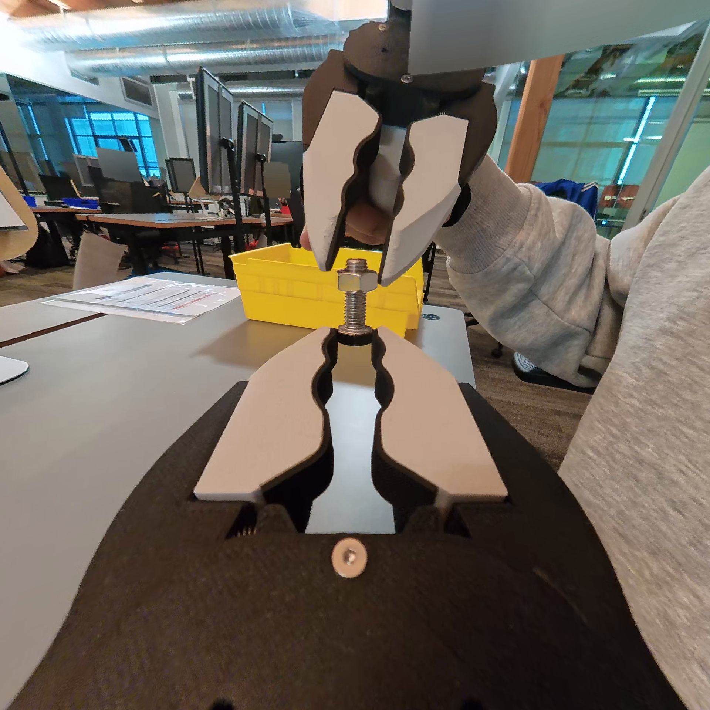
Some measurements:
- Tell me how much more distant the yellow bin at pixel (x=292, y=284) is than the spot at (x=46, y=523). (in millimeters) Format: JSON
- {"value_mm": 263}
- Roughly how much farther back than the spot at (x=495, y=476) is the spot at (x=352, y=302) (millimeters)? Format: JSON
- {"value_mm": 60}
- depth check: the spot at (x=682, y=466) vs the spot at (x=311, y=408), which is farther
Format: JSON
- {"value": "spot at (x=682, y=466)"}
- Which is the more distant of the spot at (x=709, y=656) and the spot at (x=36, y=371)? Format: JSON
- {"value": "spot at (x=36, y=371)"}
